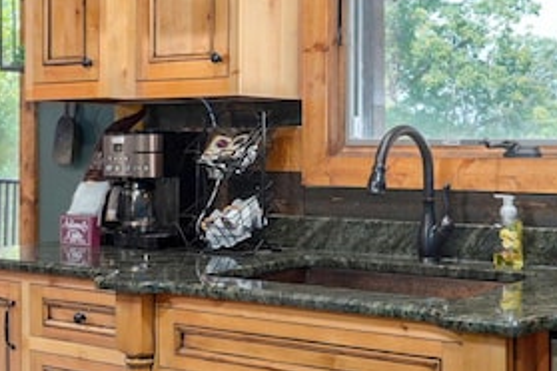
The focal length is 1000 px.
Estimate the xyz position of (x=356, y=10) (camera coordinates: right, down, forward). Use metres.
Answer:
(0.24, -0.54, 3.07)

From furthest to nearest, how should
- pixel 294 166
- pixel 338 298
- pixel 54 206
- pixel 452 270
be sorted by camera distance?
pixel 54 206 > pixel 294 166 > pixel 452 270 > pixel 338 298

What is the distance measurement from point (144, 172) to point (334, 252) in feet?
2.15

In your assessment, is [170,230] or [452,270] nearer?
[452,270]

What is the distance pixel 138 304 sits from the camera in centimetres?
256

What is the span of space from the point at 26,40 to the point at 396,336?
181 cm

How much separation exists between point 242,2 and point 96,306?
929 mm

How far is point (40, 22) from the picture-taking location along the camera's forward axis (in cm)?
327

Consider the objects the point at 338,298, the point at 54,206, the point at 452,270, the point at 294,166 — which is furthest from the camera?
the point at 54,206

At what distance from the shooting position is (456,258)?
2.75 meters

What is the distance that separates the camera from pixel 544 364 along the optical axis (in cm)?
194

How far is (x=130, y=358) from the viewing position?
8.47 feet

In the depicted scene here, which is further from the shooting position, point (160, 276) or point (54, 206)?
point (54, 206)

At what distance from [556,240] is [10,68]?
7.27 ft

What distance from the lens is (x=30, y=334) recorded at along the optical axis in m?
2.92

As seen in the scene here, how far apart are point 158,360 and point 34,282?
20.8 inches

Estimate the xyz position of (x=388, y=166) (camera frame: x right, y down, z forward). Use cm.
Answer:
(32, -6, 288)

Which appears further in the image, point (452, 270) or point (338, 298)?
point (452, 270)

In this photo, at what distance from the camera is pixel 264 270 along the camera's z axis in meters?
2.80

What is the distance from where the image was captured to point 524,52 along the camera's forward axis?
2.77m

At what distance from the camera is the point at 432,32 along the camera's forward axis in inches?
117

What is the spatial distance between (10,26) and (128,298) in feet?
6.27

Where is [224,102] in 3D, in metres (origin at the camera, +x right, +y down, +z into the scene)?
(-0.17, -0.27, 3.28)
